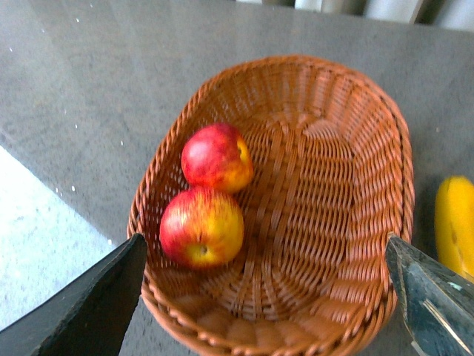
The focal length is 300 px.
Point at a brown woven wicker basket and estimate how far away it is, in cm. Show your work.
Location: (305, 289)
Edges: (133, 203), (413, 207)
Span in the image = sqrt((413 - 133)**2 + (207 - 203)**2) = 280 px
Real span ~ 23.9 cm
Depth = focal length * real span / span in the image = 300 * 23.9 / 280 = 25.6 cm
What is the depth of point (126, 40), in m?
0.524
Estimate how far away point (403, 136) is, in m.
0.282
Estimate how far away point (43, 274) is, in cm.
29.8
